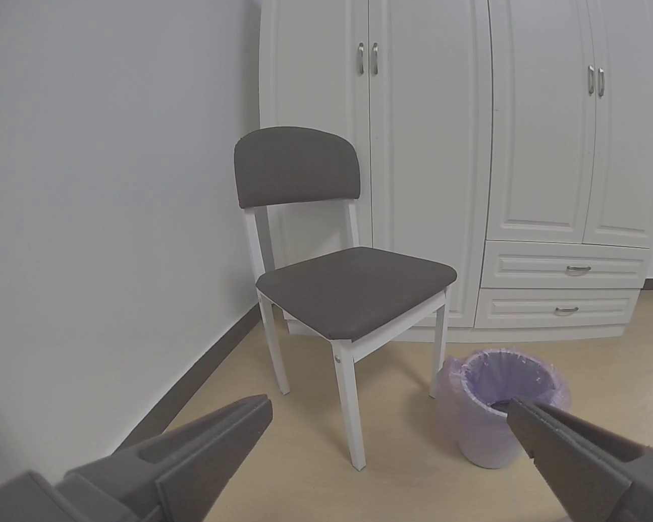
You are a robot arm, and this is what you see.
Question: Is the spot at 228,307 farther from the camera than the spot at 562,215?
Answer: yes

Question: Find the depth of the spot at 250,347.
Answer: about 111.5 cm

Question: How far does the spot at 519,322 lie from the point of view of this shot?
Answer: about 83.7 cm

